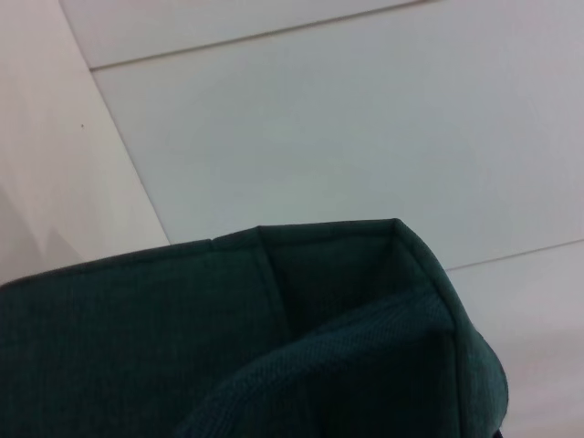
The point at <512, 200> or the point at <405, 26>, farther from camera?
Answer:
the point at <512, 200>
Tell me the distance between the point at <422, 107> and the point at <474, 130>. Give it in centimetres.
Answer:
6.9 centimetres
Can you estimate how far the point at <21, 171> is from the point at <518, 47>? Give it in centimetres.
Answer:
40.4 centimetres
Judging from the image, how far is the point at <337, 126> from the point at <512, 200>? Give it in centimetres.
Answer:
24.7 centimetres
What depth does the camera see the point at <518, 47> at? Give it in centimetres.
Answer:
47.6 centimetres
